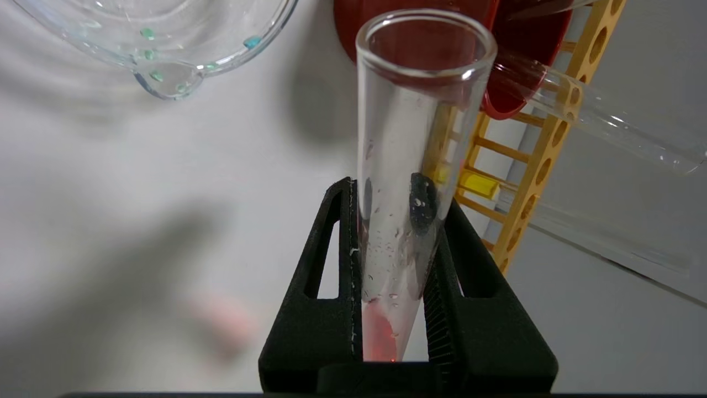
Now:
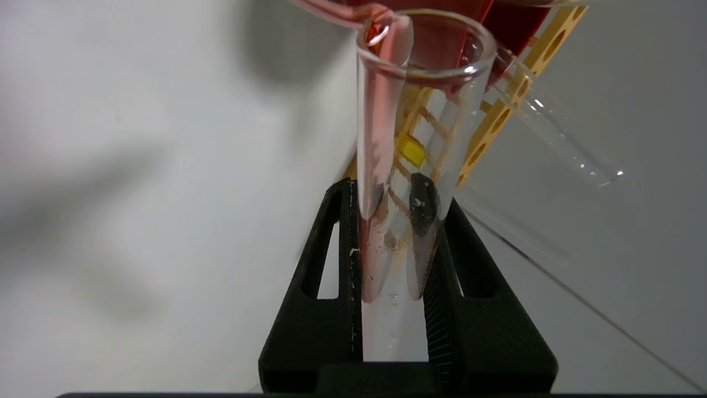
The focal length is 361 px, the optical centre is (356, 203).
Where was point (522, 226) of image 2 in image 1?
[617, 238]
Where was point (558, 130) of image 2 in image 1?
[630, 128]
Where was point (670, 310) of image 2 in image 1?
out of view
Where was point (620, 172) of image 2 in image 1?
out of view
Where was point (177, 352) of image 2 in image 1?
out of view
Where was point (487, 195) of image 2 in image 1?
[567, 211]
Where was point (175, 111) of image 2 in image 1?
[240, 181]
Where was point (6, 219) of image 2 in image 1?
[125, 289]
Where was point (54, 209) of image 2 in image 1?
[157, 277]
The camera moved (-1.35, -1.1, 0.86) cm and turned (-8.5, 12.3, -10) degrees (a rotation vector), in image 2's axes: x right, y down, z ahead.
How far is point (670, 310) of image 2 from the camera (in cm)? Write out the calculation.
Match in image 1: out of view, so can't triangulate
Depth ≈ 39.6 cm
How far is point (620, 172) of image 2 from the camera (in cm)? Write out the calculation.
Match in image 1: out of view, so can't triangulate
Depth ≈ 40.2 cm
